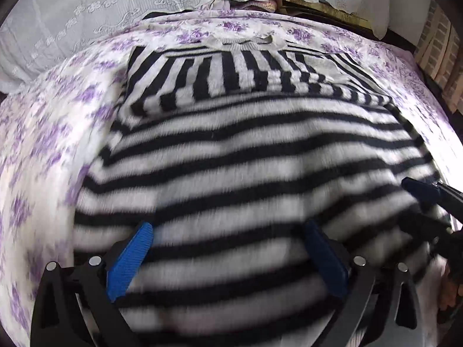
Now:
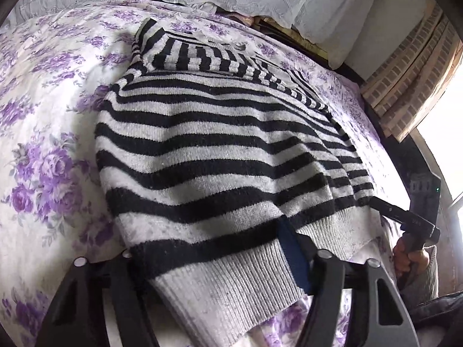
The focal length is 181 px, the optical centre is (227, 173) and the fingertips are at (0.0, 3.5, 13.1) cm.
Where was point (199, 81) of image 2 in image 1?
[194, 126]
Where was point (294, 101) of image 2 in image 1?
[348, 108]
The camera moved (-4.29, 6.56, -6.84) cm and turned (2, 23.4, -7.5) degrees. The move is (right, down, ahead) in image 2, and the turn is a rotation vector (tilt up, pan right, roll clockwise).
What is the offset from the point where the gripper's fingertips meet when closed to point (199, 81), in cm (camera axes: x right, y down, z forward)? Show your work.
Match in image 1: (194, 126)
Lens distortion: significant, but it mostly cancels in the depth
Without the rotation = (194, 126) rotated by (-2, -23.4, 7.5) degrees = (115, 115)
Shift in x = 115 - 199 = -84 px
Pixels from centre = 115 - 227 = -112 px
Depth = (focal length * move right - pixels from centre * move ahead) / shift = (181 * (-4.29) - (-112) * (-6.84)) / (-84) = (-776.49 - 766.08) / (-84) = -1542.57 / (-84) = 18.4 cm
Right of the camera: about -3.1 cm
Down from the camera: about -10.4 cm
Offset = (right, down, depth) - fingertips = (-3.1, -10.4, 18.4) - (0.0, 3.5, 13.1) = (-3.1, -13.9, 5.3) cm
Between the fingers? no
